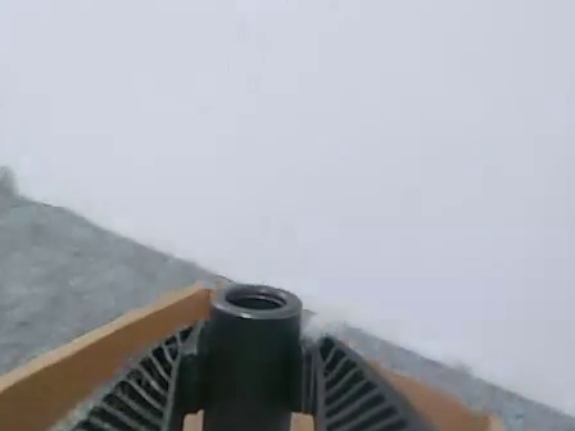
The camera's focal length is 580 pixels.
(1) the point at <410, 213> or the black sleeve at <249, 403> nearer to camera
Solution: The black sleeve at <249, 403> is the nearer one.
(2) Work out how far the point at <281, 3> is from the camera's viewpoint. Measure in m.
Solution: About 0.354 metres.
(3) For this image, determine the depth of the point at <406, 372>. Measure in m.
Solution: Around 0.346 metres.
(4) Please report the distance between the lens and the point at <386, 240>. Measure in m.
Solution: Maybe 0.367 metres.
(5) How far is the black sleeve at <249, 403> from the point at <392, 214>? Measure in m.
Solution: The distance is about 0.266 metres.
(6) Guess how far the point at <244, 221> is from the lens. Measure in m.
Solution: It's about 0.392 metres away.
